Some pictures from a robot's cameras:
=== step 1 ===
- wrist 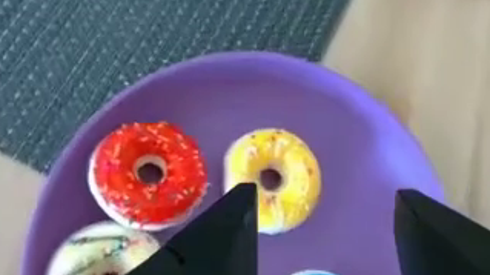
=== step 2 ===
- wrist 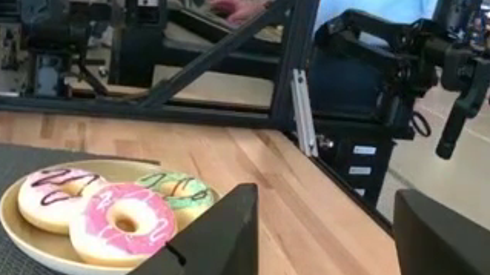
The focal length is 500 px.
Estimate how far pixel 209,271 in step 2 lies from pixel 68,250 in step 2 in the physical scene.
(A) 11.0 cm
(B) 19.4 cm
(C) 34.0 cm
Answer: C
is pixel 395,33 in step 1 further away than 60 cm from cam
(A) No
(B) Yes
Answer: A
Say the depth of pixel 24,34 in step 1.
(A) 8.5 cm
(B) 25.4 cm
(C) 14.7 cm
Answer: B
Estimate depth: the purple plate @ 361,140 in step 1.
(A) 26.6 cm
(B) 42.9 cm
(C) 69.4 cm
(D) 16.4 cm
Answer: A
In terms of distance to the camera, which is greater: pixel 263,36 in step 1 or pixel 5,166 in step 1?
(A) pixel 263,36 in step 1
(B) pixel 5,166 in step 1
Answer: A
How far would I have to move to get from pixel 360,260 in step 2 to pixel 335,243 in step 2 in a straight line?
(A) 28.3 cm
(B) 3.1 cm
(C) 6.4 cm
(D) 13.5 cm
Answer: B
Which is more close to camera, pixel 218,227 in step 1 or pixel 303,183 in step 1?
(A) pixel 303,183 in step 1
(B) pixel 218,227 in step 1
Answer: B
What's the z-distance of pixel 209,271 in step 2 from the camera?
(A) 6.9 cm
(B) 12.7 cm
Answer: A
